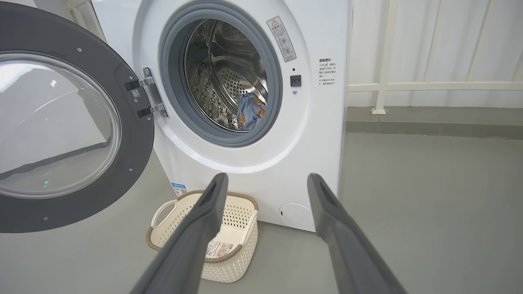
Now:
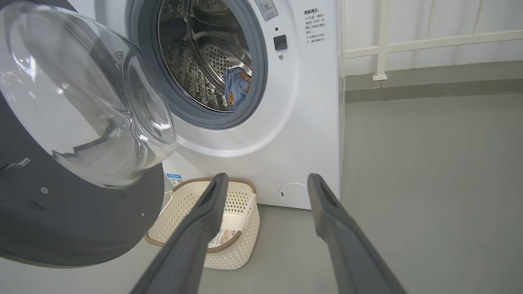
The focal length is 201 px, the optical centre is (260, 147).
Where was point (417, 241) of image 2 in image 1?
[405, 269]
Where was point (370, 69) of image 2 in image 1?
[370, 103]
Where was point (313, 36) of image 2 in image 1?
[324, 80]
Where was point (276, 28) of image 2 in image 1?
[293, 69]
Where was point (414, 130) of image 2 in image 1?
[408, 164]
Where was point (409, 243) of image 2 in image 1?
[397, 271]
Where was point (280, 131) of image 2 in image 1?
[287, 155]
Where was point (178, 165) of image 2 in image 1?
[184, 177]
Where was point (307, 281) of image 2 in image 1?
out of view
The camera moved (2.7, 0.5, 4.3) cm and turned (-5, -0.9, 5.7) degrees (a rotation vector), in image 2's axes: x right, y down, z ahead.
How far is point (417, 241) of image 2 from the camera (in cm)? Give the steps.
In image 1: (405, 269)
Lens distortion: too large to triangulate
Depth by eye: about 43.2 cm
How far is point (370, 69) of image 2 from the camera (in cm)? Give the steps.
In image 1: (370, 103)
Lens distortion: small
Without the rotation = (370, 103) rotated by (5, 0.9, -5.7) degrees = (371, 72)
Shift in y = 72 - 69 = 3 px, too small to triangulate
Depth by eye: about 103.9 cm
